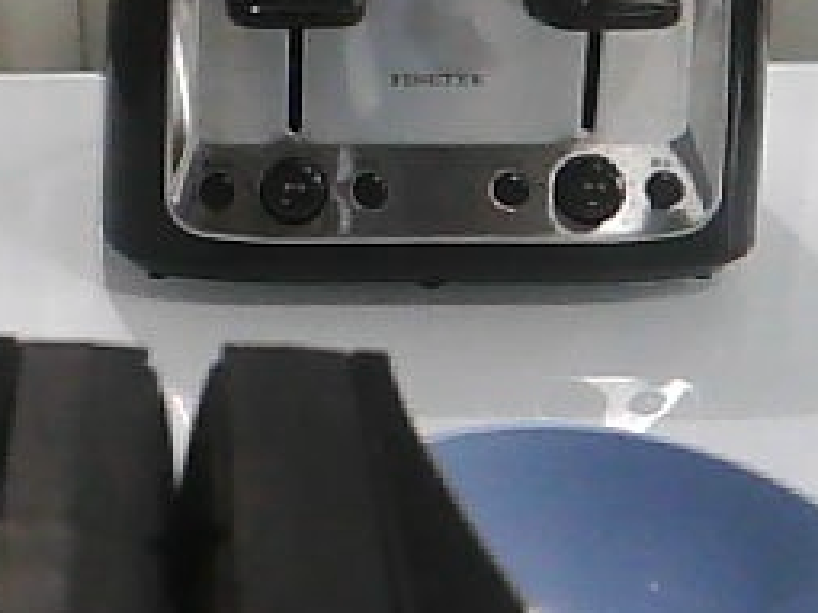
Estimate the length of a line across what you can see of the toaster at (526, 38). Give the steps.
Actual size ≈ 25.3 cm
Endpoints: (110, 38), (761, 38)
Apparent size = 761 - 110 = 651 px
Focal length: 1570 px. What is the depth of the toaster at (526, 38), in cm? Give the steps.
Depth = focal length × actual size / apparent size = 1570 × 25.3 / 651 = 61.0 cm
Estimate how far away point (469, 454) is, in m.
0.421
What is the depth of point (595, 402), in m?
0.558
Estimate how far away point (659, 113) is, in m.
0.621
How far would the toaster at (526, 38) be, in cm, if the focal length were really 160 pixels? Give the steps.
Depth = focal length × actual size / apparent size = 160 × 25.3 / 651 = 6.2 cm
